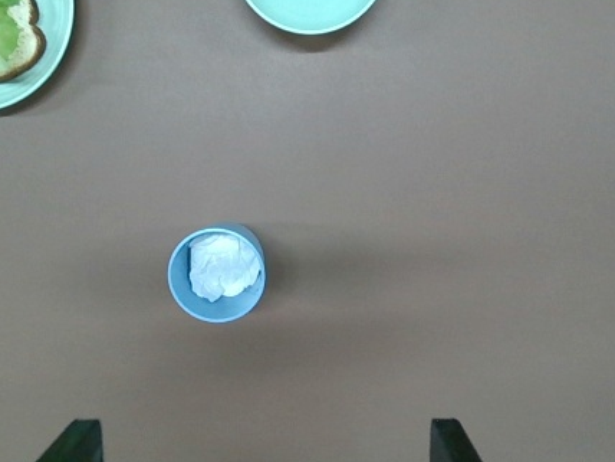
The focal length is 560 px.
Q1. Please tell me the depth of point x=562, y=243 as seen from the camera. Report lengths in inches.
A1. 22.2in

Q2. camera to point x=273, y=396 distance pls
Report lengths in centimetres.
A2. 58.1cm

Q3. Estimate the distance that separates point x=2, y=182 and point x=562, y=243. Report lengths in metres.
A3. 0.559m

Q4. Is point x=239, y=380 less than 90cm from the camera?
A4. yes

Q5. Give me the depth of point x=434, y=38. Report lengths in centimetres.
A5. 52.5cm

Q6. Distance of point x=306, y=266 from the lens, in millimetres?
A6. 560mm

